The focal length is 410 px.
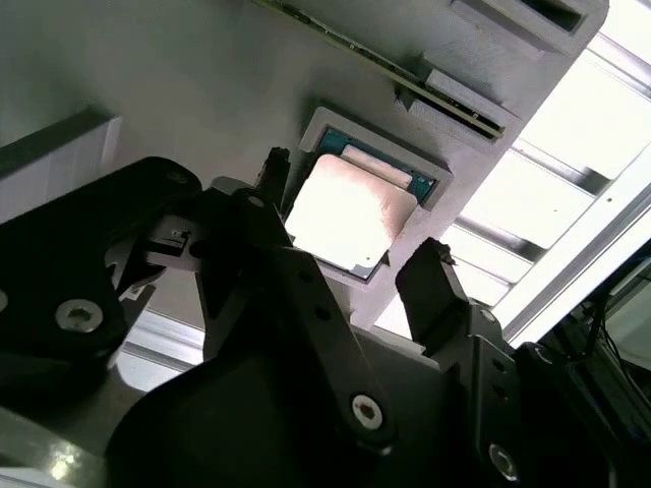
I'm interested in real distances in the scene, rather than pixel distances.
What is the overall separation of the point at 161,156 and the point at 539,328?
20.6 centimetres

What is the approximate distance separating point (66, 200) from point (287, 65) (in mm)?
94

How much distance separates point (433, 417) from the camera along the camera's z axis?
0.075m

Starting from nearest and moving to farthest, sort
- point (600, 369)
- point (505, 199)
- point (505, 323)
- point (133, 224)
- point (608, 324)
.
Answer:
point (133, 224), point (505, 199), point (505, 323), point (600, 369), point (608, 324)

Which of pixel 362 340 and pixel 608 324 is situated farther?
pixel 608 324

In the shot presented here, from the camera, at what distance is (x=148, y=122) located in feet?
0.520

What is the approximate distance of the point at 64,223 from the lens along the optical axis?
2.95 inches

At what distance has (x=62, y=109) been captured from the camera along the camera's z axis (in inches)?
6.19

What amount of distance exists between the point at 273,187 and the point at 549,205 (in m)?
0.127

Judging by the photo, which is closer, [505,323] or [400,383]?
[400,383]

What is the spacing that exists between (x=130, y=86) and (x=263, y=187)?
7.3 centimetres

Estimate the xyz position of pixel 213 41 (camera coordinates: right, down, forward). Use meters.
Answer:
(-0.039, -0.071, 0.142)

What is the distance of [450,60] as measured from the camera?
0.142 metres

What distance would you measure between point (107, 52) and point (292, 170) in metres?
0.080

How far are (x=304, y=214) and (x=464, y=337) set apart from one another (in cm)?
8.0

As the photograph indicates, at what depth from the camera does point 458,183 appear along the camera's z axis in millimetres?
166

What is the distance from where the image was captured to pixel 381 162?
0.150 meters

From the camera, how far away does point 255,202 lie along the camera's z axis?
112 mm

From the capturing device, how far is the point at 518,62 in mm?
141

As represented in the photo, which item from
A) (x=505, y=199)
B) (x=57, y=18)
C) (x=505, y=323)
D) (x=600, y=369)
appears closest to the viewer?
(x=57, y=18)

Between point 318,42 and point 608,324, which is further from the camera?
point 608,324

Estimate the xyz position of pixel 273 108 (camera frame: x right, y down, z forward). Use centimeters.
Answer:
(-1.9, -5.1, 15.4)

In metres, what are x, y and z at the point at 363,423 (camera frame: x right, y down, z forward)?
(0.006, 0.027, 0.061)
